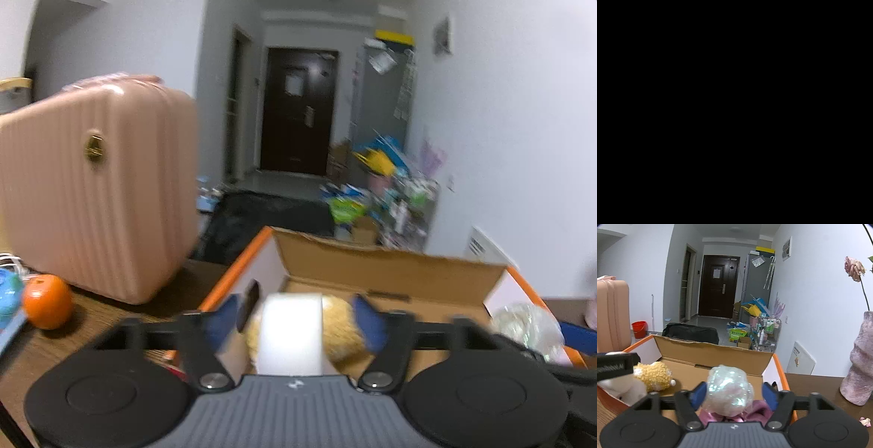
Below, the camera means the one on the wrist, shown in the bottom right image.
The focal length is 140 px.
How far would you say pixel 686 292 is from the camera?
353.8 centimetres

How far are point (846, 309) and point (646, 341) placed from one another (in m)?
0.89

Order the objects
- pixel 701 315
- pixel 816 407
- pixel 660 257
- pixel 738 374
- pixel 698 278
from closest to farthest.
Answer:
pixel 816 407 → pixel 738 374 → pixel 660 257 → pixel 698 278 → pixel 701 315

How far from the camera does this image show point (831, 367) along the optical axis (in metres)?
0.64

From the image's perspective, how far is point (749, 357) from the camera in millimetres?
318

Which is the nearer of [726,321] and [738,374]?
[738,374]

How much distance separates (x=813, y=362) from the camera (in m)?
0.84

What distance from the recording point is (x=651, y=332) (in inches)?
95.76

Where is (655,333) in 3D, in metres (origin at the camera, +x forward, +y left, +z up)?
(2.429, 1.571, 0.087)

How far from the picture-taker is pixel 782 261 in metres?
1.89

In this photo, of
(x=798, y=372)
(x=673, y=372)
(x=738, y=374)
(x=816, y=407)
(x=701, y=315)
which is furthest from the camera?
(x=701, y=315)

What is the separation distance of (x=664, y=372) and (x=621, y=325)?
0.736ft

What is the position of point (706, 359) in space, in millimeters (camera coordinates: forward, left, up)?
(333, 71, -58)

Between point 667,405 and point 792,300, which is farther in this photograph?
point 792,300

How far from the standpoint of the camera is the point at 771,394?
0.10m

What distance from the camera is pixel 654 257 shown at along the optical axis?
196.8cm

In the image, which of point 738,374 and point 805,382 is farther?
point 805,382

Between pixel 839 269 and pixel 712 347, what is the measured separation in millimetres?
889

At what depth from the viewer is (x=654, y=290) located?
7.145 feet

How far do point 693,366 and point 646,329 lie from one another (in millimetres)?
2668

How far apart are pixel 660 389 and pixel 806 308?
3.927ft

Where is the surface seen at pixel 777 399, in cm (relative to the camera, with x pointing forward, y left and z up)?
(8.4, -2.9, -4.3)

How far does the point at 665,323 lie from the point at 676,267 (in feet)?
4.02
